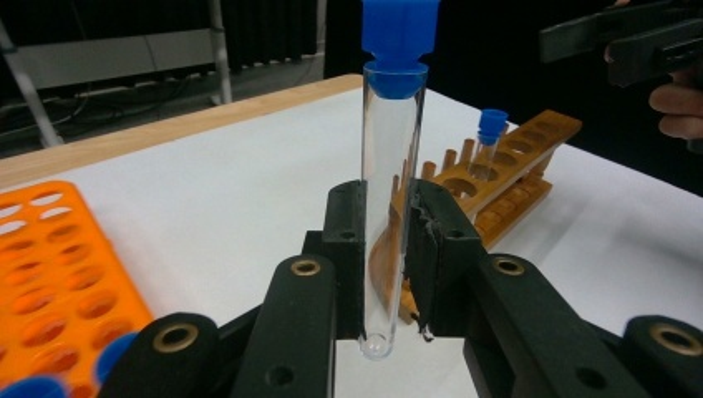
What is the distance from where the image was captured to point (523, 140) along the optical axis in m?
0.29

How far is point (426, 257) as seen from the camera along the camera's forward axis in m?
0.08

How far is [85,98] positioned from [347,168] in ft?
6.46

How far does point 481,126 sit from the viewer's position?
22.9 cm

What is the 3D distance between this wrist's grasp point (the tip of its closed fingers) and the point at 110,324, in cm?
15.3

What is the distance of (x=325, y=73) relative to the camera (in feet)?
5.27

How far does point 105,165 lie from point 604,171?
0.56 meters

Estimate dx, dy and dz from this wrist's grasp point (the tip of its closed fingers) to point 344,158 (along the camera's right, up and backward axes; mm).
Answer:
(-18, 54, -296)

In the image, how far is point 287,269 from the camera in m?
0.07

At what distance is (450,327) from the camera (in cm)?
8.2

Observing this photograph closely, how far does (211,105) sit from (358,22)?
0.94 metres

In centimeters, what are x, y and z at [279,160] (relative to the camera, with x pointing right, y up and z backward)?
(-7.9, 4.3, -39.5)

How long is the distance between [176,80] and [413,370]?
7.461 ft

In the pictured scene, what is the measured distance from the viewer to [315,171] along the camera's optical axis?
0.38m

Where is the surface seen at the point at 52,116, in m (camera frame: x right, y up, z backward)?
(-1.373, 0.380, -1.637)

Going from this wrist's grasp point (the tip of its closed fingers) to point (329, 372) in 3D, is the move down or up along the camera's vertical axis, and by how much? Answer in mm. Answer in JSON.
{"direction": "down", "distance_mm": 17}

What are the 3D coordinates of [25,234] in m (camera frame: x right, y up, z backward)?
(-0.197, -0.021, -0.216)

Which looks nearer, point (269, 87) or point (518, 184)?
point (518, 184)

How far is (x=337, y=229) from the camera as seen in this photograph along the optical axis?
0.275 feet

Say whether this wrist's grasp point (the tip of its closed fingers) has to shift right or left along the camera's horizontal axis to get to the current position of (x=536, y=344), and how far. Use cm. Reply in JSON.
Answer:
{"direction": "right", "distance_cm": 1.8}

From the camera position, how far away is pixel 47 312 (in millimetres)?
176

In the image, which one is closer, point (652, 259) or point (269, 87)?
point (652, 259)

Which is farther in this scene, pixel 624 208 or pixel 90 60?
pixel 90 60

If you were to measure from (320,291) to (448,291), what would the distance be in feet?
0.10

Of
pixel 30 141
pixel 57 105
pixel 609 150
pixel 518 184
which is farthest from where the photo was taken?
pixel 57 105

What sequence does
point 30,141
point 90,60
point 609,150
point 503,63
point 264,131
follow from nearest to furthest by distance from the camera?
point 264,131 → point 609,150 → point 503,63 → point 90,60 → point 30,141

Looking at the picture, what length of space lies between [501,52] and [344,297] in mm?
1095
